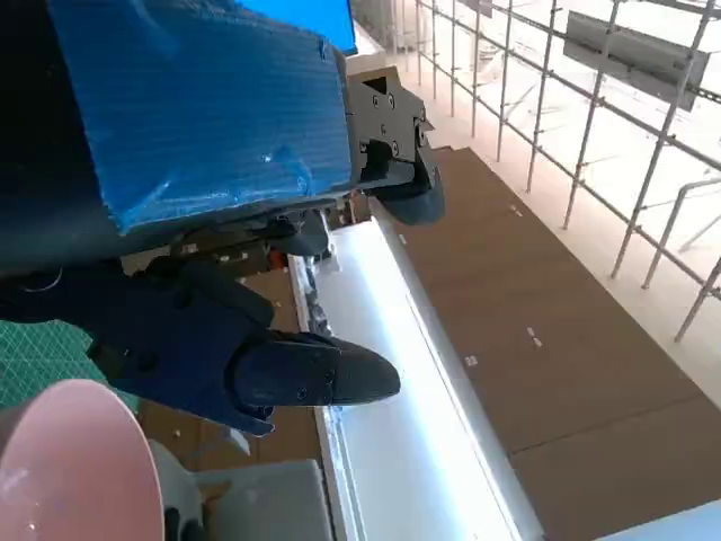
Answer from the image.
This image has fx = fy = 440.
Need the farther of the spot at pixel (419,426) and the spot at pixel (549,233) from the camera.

The spot at pixel (549,233)

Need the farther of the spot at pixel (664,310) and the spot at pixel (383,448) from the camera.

The spot at pixel (664,310)

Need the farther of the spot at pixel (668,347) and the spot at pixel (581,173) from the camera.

The spot at pixel (581,173)

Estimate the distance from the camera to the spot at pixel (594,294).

8.0 ft

